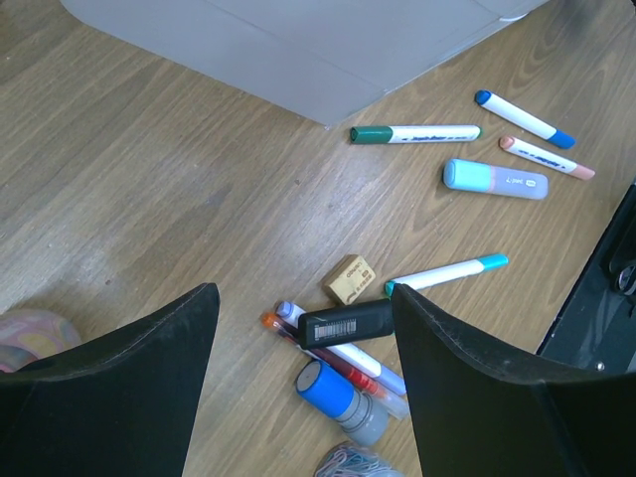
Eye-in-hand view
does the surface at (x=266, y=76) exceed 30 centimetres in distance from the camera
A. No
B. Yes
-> A
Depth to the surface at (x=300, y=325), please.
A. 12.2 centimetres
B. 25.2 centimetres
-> B
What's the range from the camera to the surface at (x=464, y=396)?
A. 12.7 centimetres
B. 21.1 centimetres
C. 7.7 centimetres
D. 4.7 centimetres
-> C
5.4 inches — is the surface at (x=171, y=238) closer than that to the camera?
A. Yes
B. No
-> B
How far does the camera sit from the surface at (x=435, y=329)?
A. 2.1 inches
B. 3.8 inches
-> B
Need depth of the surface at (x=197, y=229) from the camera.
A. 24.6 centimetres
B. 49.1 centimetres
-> A
